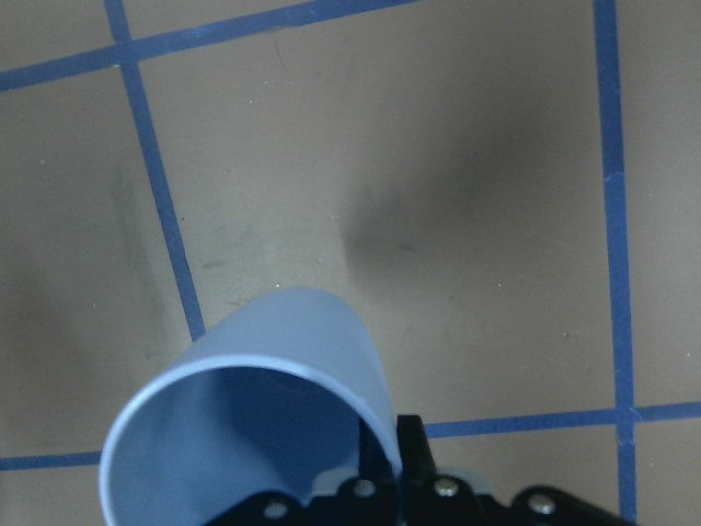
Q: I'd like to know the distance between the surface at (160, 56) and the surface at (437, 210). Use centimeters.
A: Approx. 16.4 cm
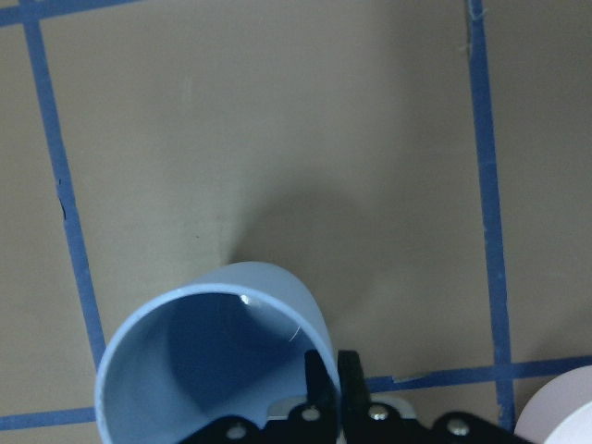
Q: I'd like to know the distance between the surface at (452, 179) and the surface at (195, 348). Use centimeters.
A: Approx. 16.3 cm
